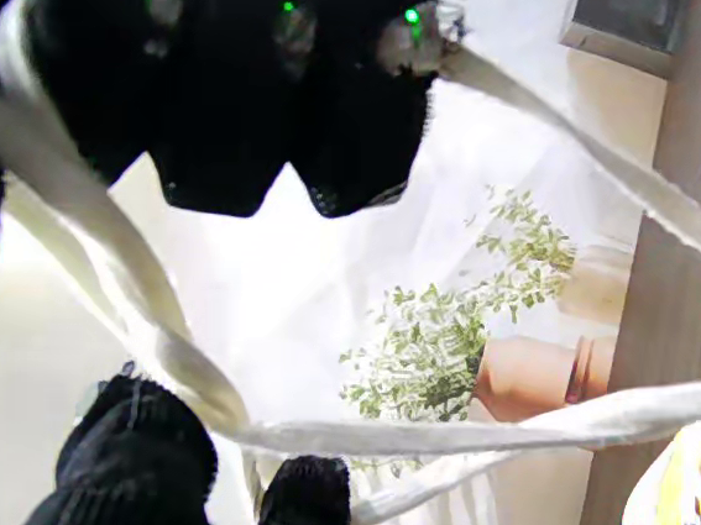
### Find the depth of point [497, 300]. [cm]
about 55.8 centimeters

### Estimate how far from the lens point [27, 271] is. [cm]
about 57.3 centimeters

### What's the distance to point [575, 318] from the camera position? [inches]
about 21.5 inches

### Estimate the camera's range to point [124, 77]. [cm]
about 11.5 centimeters

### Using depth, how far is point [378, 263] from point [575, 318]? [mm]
about 171 millimeters

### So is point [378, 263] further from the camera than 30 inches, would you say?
no

